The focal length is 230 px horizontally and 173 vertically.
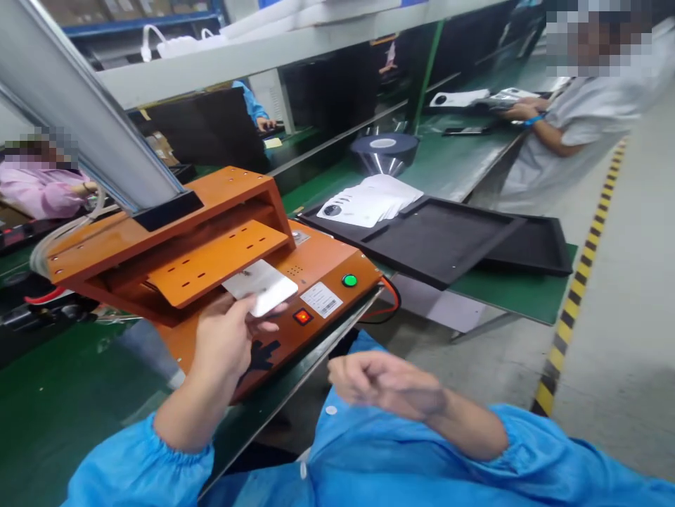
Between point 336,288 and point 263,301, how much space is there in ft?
0.52

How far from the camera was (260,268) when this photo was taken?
30.8 centimetres

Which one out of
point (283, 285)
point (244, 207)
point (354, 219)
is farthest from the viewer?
point (354, 219)

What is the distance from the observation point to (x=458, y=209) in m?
0.67

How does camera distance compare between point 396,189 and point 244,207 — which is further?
point 396,189

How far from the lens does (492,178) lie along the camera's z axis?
121.4 cm

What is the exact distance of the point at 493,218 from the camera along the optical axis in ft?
2.06

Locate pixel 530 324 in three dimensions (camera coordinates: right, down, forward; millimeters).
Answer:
(874, 443, 1269)

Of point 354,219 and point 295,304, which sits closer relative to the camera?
point 295,304

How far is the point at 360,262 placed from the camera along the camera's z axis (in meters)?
0.44

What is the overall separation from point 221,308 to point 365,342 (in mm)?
477

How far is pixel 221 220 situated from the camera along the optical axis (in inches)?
11.66

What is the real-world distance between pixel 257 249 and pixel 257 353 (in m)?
0.21

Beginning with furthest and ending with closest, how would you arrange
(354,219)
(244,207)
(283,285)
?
(354,219), (244,207), (283,285)

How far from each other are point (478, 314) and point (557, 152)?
0.88 meters

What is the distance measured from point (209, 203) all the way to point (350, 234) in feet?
1.22

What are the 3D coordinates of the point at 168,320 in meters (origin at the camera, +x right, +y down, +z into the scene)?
(-0.271, 0.144, 0.312)

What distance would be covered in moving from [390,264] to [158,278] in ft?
1.42

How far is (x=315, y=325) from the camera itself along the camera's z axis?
374 millimetres

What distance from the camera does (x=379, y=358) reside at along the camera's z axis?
0.27 meters

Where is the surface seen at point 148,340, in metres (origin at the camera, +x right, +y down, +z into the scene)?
(-0.382, 0.237, 0.384)

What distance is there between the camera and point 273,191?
0.31m
